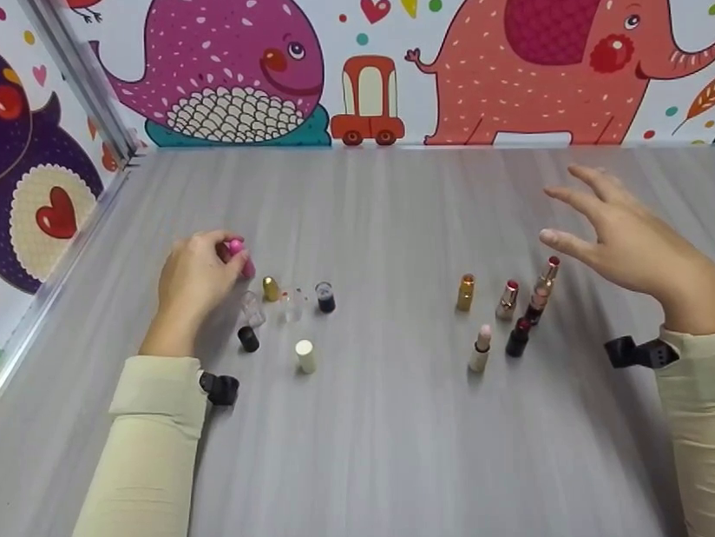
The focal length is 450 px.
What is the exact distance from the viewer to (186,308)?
1.592 feet

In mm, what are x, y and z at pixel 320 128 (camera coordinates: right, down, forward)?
(-69, -261, 842)

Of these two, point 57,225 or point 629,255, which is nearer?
point 629,255

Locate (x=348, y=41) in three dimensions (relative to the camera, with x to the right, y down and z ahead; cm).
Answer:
(-1.3, -36.0, 70.8)

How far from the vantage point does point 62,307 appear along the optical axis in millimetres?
648

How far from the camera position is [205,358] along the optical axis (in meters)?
0.582

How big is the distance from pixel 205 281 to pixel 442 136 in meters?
0.528

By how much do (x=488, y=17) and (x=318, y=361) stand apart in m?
0.560

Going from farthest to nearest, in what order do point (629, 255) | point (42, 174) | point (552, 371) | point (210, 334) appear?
point (42, 174) > point (210, 334) > point (552, 371) > point (629, 255)

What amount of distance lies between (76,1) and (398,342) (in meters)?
0.701

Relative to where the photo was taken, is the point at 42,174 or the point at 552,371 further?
the point at 42,174

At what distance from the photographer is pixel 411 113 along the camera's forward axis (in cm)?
80.1

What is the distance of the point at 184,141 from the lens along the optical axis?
88.6cm

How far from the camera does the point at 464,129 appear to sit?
81.2cm

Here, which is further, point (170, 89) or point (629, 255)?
point (170, 89)

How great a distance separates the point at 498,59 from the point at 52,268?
2.594ft

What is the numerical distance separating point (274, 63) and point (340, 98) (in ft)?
0.403

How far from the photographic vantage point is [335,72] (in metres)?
0.754

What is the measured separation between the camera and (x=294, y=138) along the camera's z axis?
862mm

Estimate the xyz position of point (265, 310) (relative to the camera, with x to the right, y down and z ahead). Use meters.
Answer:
(-0.122, 0.056, 0.614)

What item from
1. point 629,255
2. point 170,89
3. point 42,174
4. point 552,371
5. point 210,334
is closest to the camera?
point 629,255

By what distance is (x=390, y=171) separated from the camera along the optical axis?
0.774 m

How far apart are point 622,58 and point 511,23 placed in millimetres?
194
